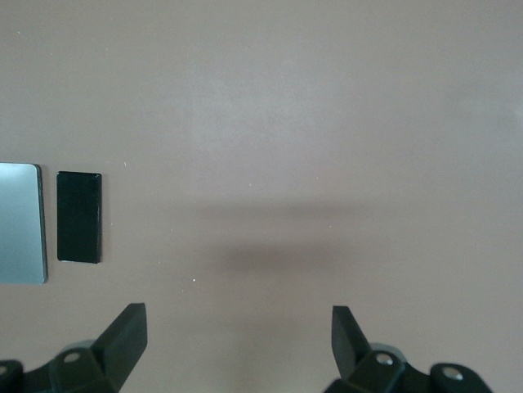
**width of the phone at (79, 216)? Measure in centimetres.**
Probably around 7.5cm.

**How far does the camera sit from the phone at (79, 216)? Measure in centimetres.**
That's 53.8cm.

